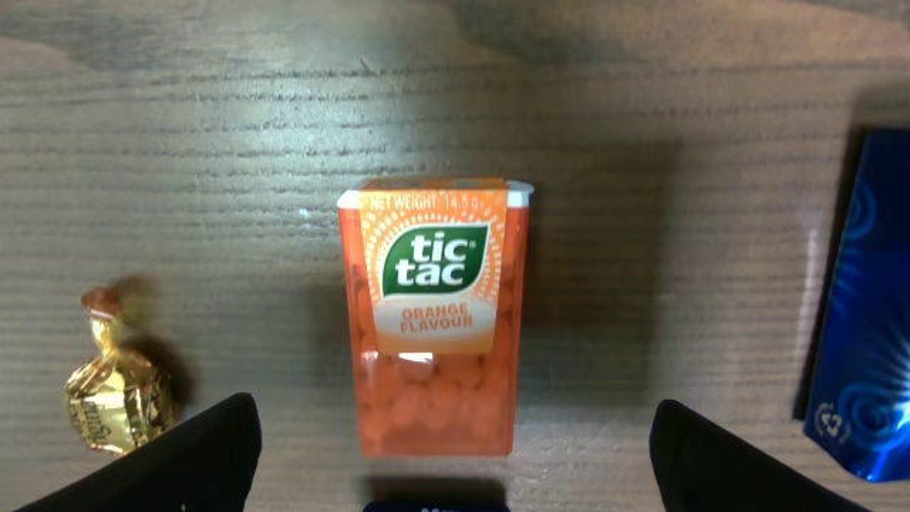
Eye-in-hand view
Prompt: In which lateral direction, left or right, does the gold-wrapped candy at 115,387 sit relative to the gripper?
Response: Left.

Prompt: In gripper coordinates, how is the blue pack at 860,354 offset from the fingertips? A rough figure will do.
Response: Right 9 centimetres / up 1 centimetre / forward 1 centimetre.

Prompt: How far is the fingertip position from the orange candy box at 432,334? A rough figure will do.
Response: 2 centimetres.

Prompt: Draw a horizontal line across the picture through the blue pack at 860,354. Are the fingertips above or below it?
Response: In the picture, the fingertips are below the blue pack at 860,354.

